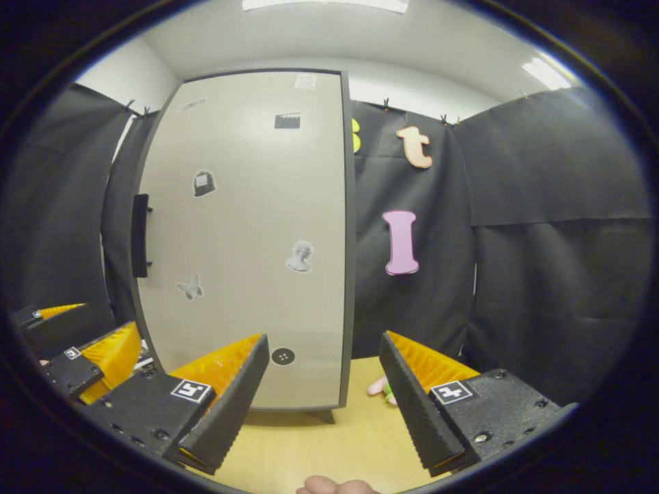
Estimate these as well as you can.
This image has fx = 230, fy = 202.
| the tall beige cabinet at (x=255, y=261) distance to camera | 0.32m. |
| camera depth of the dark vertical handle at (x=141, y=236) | 0.24m. |
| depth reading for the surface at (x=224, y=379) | 0.08m. |
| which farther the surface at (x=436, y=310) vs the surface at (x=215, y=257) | The surface at (x=436, y=310). |
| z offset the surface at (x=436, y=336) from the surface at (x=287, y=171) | 0.68m. |
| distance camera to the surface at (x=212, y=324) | 0.30m. |
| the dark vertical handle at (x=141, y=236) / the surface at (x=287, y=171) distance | 0.26m. |
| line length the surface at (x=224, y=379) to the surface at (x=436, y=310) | 1.15m. |
